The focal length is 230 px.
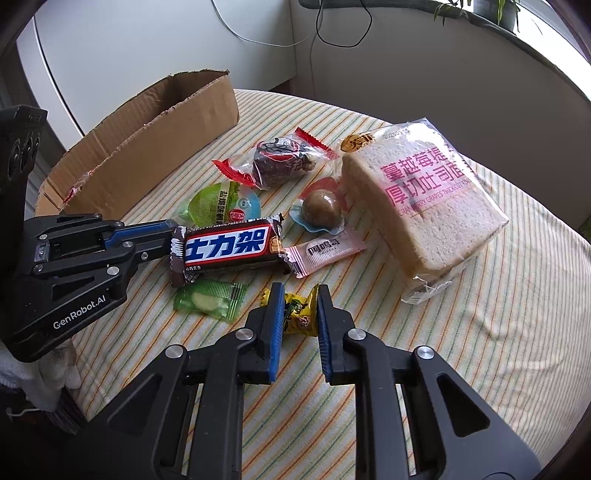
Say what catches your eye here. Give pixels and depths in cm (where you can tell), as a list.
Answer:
- striped tablecloth (499,314)
- yellow candy (297,314): 11.1 cm

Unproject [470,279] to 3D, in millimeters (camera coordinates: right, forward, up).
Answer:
(120, 122, -32)

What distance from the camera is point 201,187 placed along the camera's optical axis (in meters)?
0.184

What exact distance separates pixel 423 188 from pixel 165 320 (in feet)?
0.601

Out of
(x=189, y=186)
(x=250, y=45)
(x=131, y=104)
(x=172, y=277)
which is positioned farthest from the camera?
(x=250, y=45)

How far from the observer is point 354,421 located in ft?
0.284

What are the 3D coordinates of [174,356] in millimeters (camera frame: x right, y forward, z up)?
(-42, 61, -42)

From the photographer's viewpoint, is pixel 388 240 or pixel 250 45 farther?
pixel 250 45

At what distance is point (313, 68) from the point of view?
1.820 ft

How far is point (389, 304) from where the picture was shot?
4.81 inches

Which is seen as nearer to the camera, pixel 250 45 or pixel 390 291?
pixel 390 291

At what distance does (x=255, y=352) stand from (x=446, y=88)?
0.631 m

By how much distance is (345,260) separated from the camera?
5.50 inches

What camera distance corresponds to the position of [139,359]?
0.107 m

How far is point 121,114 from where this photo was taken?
22.2 cm

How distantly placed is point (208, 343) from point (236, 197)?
0.094 meters

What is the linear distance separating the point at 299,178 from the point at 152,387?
0.168 m

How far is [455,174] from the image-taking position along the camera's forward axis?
0.119 metres
